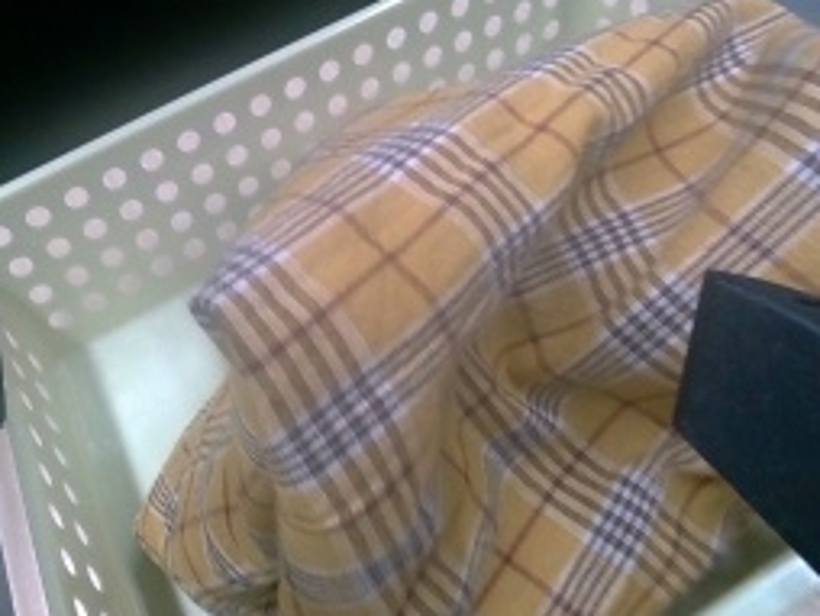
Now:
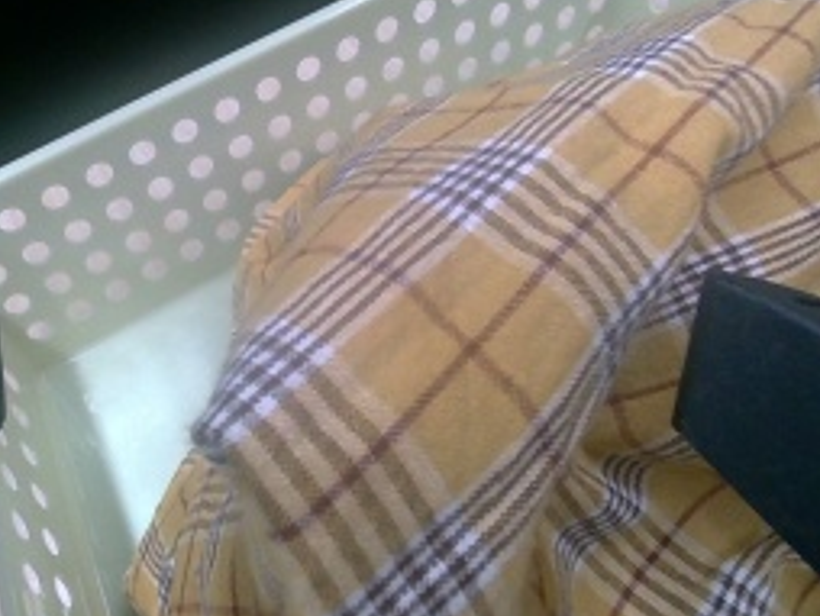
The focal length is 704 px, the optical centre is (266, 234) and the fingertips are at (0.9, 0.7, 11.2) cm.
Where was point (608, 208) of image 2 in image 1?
[500, 167]
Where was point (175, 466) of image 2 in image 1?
[179, 435]
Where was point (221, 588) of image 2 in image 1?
[215, 494]
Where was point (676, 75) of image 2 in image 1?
[564, 75]
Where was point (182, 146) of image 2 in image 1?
[186, 154]
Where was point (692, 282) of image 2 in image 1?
[593, 241]
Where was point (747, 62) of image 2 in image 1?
[623, 66]
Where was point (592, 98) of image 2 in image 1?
[496, 91]
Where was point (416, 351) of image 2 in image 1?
[348, 256]
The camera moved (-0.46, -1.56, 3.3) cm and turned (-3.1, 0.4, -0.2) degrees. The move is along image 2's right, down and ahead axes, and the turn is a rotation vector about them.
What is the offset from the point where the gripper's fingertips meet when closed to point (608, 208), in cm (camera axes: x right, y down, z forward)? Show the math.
In image 1: (500, 167)
Lens distortion: small
Without the rotation = (500, 167) rotated by (3.1, -0.4, 0.2) degrees = (496, 129)
Shift in x = 496 - 608 = -112 px
Pixels from centre = 496 - 266 = 230 px
Depth = (focal length * move right - pixels from centre * move ahead) / shift = (704 * (-0.46) - 230 * 3.3) / (-112) = (-323.84 - 759) / (-112) = -1082.84 / (-112) = 9.7 cm
Right of the camera = (x - centre x) * depth / focal length = (608 - 266) * 9.7 / 704 = 4.7 cm
Down from the camera = (y - centre y) * depth / focal length = (208 - 234) * 9.7 / 704 = -0.4 cm
Offset = (right, down, depth) - fingertips = (4.7, -0.4, 9.7) - (0.9, 0.7, 11.2) = (3.8, -1.1, -1.5) cm
Between the fingers? maybe
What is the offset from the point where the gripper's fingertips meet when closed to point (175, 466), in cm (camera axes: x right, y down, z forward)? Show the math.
In image 1: (179, 435)
Lens distortion: small
Without the rotation = (179, 435) rotated by (3.1, -0.4, 0.2) degrees = (175, 394)
Shift in y = 394 - 466 = -72 px
Pixels from centre = 394 - 234 = 160 px
Depth = (focal length * move down - pixels from centre * move ahead) / shift = (704 * (-1.56) - 160 * 3.3) / (-72) = (-1098.24 - 528) / (-72) = -1626.24 / (-72) = 22.6 cm
Right of the camera = (x - centre x) * depth / focal length = (175 - 266) * 22.6 / 704 = -2.9 cm
Down from the camera = (y - centre y) * depth / focal length = (466 - 234) * 22.6 / 704 = 7.4 cm
Offset = (right, down, depth) - fingertips = (-2.9, 7.4, 22.6) - (0.9, 0.7, 11.2) = (-3.8, 6.7, 11.4) cm
Between the fingers? no
